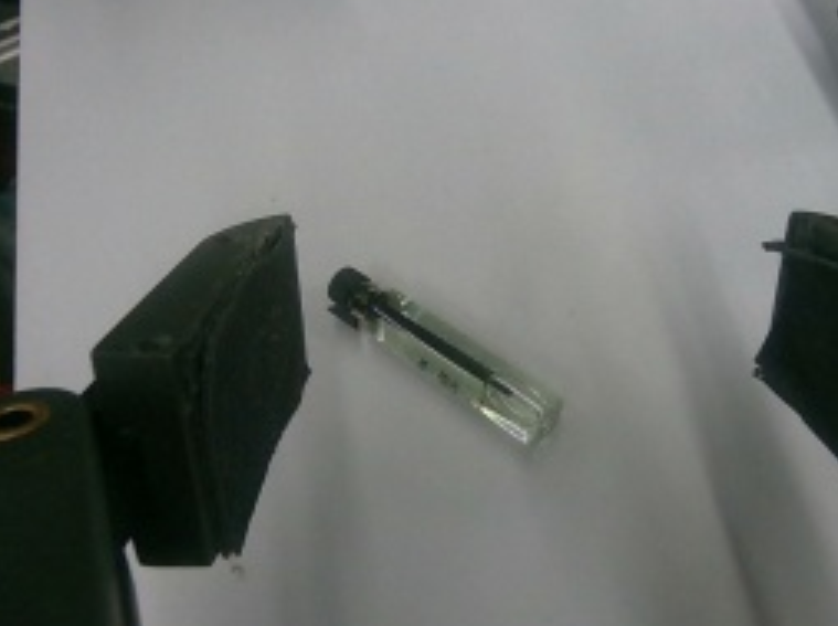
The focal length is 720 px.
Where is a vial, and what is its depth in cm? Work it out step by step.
Pixel: (508, 399)
Opposite edges: (334, 277), (552, 428)
Apparent size = sqrt((552 - 334)^2 + (428 - 277)^2) = 265 px
Real size: about 5.2 cm
Depth = focal length * real size / apparent size = 720 * 5.2 / 265 = 14.1 cm
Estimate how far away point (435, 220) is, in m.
0.151
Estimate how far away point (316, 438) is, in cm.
14.0
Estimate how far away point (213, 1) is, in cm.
19.3
